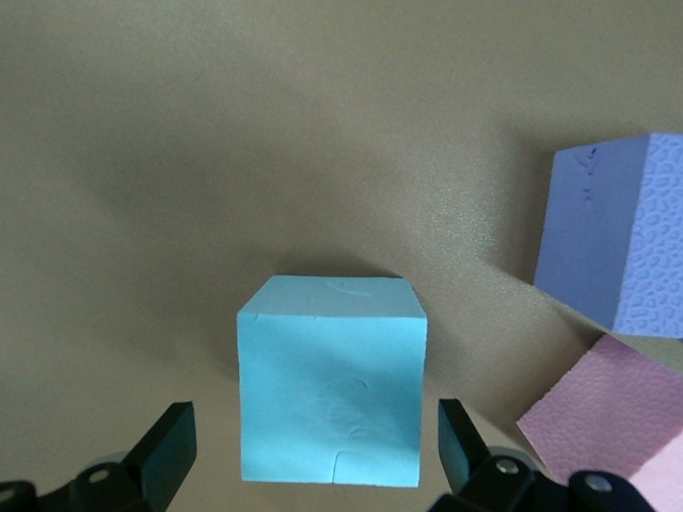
> Sideways, where's the blue block at (330,379) compared to the fingertips in metres?
Right by 0.006 m.
> Based on the wrist camera, what up or down move of the end effector aligns it with the blue block at (330,379) in metres?
Up by 0.025 m.
> Estimate the camera's range to the blue block at (330,379). In metres, please.
0.129 m.
